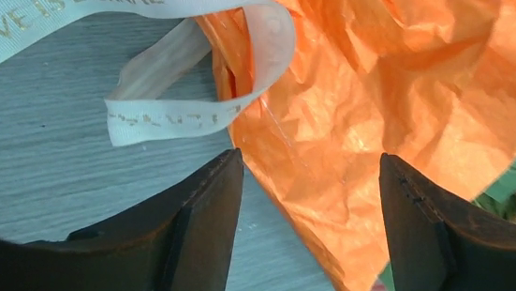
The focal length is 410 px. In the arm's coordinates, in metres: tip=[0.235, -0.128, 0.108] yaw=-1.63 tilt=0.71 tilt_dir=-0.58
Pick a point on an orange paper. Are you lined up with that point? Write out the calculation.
Orange paper: at (431, 57)
Where the gripper would land if lowered vertically: (266, 121)
Gap right in the image: about 0.075 m
Gap up in the image: about 0.030 m
Image right, in the arm's axes = (cos(yaw), sin(yaw)) = (cos(-1.63), sin(-1.63)) = (-0.059, -0.998)
Image up, in the arm's axes = (-sin(yaw), cos(yaw)) = (0.998, -0.059)
Move = gap right * image right + gap up * image up = 0.075 * (-0.059, -0.998) + 0.030 * (0.998, -0.059) = (0.026, -0.077) m
Target = tip + move = (0.235, -0.128) + (0.026, -0.077) = (0.261, -0.205) m
Distance to move = sqrt(0.026^2 + (-0.077)^2) = 0.081 m
Lined up (within 0.02 m)? 0.081 >= 0.02, so no
